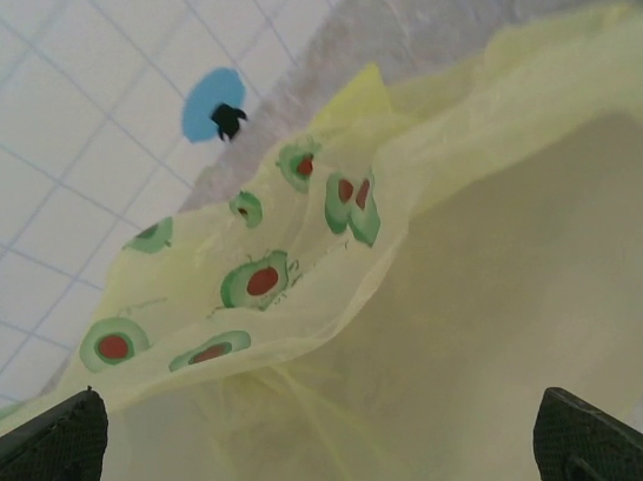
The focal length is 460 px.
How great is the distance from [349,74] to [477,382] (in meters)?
0.319

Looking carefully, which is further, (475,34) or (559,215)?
(475,34)

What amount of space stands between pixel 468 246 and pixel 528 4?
227mm

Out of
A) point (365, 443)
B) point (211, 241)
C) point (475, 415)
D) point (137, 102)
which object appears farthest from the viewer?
point (137, 102)

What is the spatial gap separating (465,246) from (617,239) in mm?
89

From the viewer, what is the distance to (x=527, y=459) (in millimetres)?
246

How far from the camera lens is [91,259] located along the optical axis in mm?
473

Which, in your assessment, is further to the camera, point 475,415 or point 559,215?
point 559,215

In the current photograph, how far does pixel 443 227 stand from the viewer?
335 mm

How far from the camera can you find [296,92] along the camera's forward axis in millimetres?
490

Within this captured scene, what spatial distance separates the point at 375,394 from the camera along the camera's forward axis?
0.992ft

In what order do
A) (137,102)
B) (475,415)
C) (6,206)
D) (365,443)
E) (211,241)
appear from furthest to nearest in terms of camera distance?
(137,102)
(6,206)
(211,241)
(365,443)
(475,415)

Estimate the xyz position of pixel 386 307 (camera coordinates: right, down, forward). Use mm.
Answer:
(46, 48, 327)

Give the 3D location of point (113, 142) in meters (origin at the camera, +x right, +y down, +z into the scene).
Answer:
(-0.201, -0.094, 0.445)

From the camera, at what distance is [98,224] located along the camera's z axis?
465 millimetres

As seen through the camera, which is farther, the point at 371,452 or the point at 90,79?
the point at 90,79

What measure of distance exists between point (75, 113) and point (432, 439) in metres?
0.397

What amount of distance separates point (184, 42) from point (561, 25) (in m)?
0.334

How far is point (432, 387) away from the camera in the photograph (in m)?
0.287

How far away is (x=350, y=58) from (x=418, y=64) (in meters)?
0.081

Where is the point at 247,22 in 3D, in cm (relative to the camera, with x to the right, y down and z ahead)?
(-7.8, -22.9, 49.1)

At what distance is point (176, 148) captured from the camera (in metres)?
0.491

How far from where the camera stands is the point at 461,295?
30.6 centimetres
